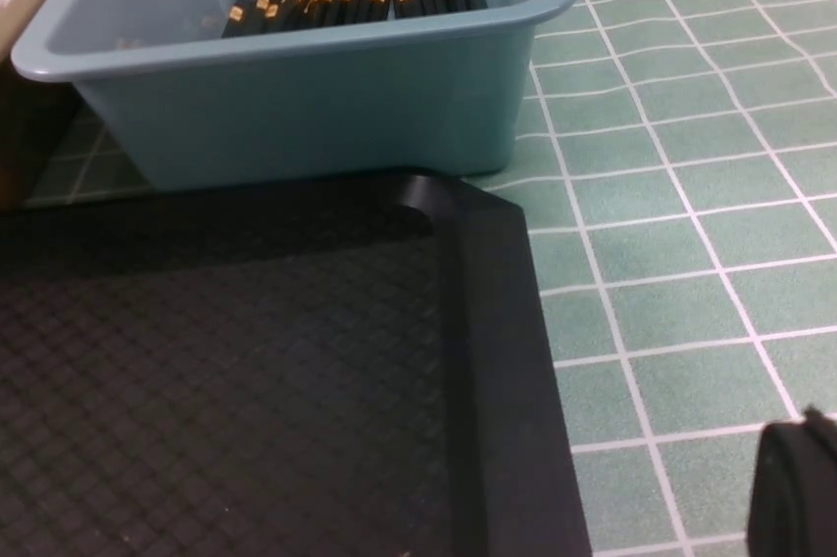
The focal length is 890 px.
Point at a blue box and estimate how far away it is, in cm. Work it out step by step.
Location: (302, 111)
Edge pixels: (20, 38), (532, 38)
Size in the image = 532 - 20 = 512 px
Actual size: about 20.8 cm
Distance = focal length * actual size / size in the image = 890 * 20.8 / 512 = 36.2 cm
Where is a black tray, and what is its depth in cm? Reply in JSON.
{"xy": [155, 375], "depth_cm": 32.4}
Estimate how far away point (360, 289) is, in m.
0.350
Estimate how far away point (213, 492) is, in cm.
27.9
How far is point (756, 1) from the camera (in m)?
0.510
